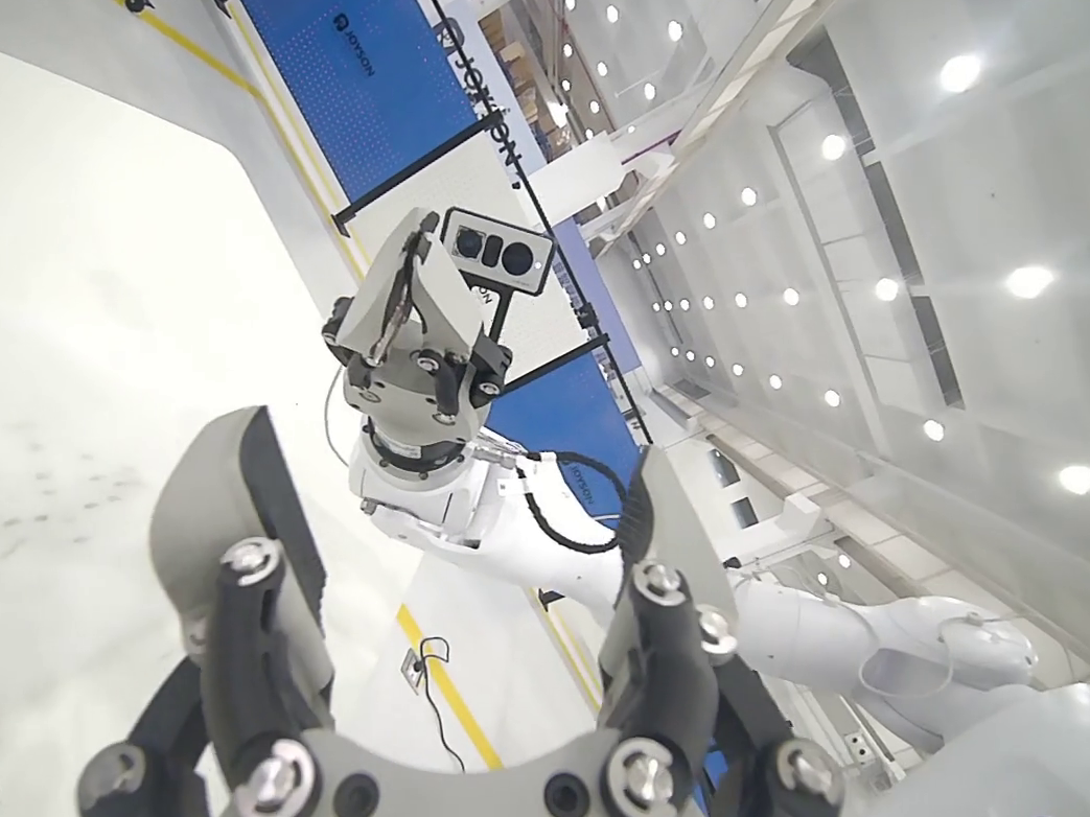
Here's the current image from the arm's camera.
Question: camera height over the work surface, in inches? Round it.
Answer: Approx. 11 in.

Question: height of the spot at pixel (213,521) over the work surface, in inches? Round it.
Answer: Approx. 8 in.

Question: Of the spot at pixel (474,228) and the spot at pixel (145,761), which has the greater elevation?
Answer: The spot at pixel (474,228).

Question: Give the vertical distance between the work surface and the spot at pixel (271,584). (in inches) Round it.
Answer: Approx. 9 in.

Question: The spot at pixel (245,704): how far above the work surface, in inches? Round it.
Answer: Approx. 9 in.

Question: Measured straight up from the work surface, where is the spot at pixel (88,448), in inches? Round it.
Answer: Approx. 0 in.

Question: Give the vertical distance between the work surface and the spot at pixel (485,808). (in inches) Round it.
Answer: Approx. 10 in.

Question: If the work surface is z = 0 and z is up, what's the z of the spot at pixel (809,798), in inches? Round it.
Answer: Approx. 11 in.

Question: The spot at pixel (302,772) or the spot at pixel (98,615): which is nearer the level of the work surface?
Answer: The spot at pixel (98,615).

